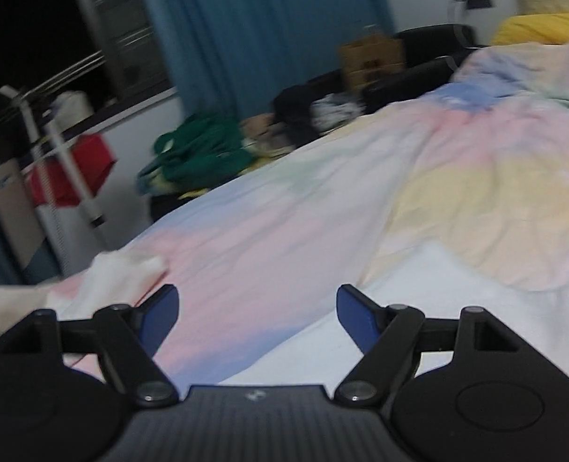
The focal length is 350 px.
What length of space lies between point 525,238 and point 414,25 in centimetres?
194.4

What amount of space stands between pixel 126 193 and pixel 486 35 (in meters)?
2.136

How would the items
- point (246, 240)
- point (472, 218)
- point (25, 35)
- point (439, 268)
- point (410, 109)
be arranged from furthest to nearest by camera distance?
point (25, 35), point (410, 109), point (246, 240), point (472, 218), point (439, 268)

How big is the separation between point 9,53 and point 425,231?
237.2 centimetres

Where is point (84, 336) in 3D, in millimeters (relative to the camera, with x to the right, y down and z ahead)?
(-51, 28, 76)

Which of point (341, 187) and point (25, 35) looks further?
point (25, 35)

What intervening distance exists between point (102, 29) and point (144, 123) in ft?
2.067

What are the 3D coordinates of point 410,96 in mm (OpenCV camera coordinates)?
(474, -488, 1166)

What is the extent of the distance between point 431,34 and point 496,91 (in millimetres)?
1029

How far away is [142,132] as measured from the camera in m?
1.715

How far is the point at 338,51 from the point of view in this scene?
168.2 centimetres

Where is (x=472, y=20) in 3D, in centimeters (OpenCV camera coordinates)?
(101.6, -107.6, 139.2)

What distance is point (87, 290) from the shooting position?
46.6 centimetres

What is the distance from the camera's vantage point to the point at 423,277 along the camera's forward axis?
1.151 ft

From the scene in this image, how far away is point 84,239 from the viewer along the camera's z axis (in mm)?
1694

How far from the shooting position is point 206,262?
513 mm

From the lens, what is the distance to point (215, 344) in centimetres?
37.1

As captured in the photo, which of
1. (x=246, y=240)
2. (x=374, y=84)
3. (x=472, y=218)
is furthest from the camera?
(x=374, y=84)

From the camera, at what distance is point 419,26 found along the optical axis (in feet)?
5.676

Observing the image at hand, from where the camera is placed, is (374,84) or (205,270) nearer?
(205,270)

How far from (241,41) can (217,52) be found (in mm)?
141

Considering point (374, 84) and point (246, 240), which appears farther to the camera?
point (374, 84)

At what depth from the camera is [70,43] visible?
1.545 meters
